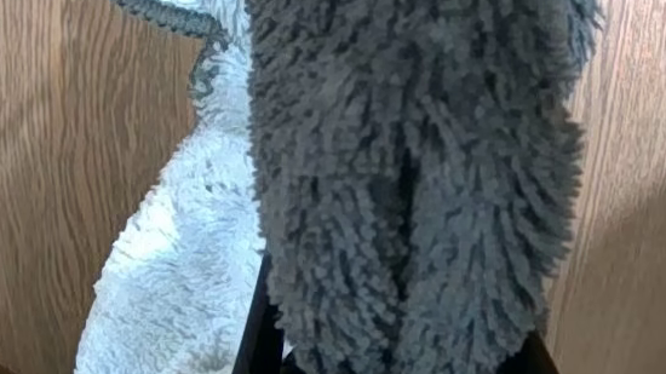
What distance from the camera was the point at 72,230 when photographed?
451mm

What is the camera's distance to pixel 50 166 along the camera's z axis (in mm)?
435

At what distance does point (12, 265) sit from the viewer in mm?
465

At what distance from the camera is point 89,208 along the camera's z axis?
1.458 ft

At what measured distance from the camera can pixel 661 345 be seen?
0.436 meters

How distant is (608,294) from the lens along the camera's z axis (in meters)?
0.426

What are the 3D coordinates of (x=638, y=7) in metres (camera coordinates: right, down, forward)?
(0.140, -0.082, 0.359)

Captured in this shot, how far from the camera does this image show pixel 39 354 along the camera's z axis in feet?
1.621

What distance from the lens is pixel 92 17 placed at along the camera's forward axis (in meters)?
0.400

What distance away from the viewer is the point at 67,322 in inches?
19.02
